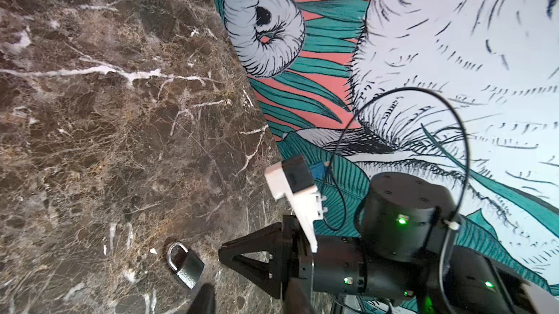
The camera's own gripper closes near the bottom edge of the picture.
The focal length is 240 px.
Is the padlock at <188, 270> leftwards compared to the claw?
yes
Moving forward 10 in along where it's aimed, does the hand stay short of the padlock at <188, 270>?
no
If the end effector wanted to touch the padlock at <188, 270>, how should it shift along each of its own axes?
left 2.5 in, down 5.7 in, forward 5.2 in
